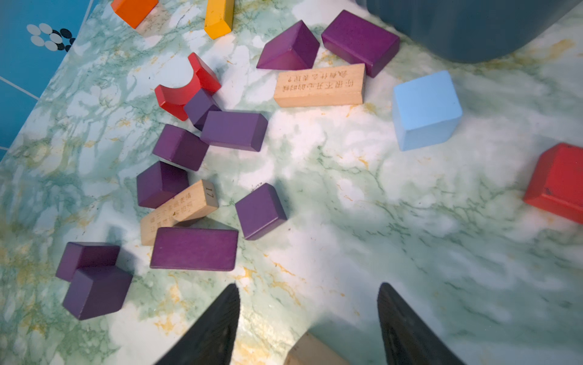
- Counting pixel rows from the top of the image, which of the purple cube at 357,39 or the tan block at 193,203 has the higher row index?
- The tan block
- Reading the image line by line, starting at the top like a page of text, which of the tan block at 193,203 or the purple cube at 357,39 comes later?
- The tan block
- From the camera's perspective, should a hand pushing the tan block at 193,203 sideways toward the gripper start on its left or right side?
- Left
- If a wiper moved leftward across the whole photo, which would it pass later, the tan block at 193,203 or the purple cube at 357,39?
- The tan block
